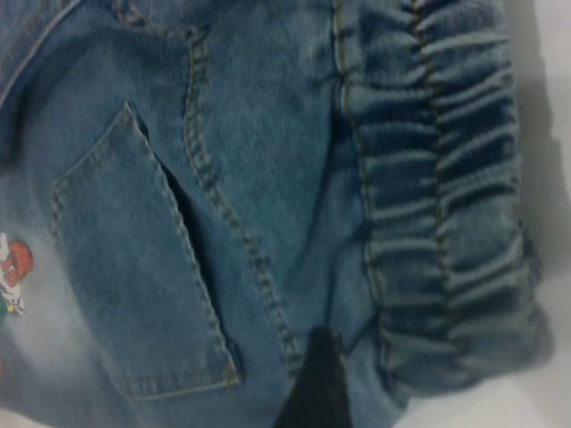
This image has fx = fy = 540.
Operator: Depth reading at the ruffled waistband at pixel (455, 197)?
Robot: Approximately 0.122 m.
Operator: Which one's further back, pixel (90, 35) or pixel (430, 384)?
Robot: Pixel (90, 35).
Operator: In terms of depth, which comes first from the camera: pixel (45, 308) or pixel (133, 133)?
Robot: Pixel (133, 133).
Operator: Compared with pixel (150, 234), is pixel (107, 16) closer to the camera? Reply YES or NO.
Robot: YES.
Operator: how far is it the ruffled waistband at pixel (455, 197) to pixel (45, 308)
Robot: Approximately 0.283 m.
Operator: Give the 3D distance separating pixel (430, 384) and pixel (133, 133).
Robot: Approximately 0.151 m.
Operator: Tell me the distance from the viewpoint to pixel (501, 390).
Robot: Approximately 0.139 m.
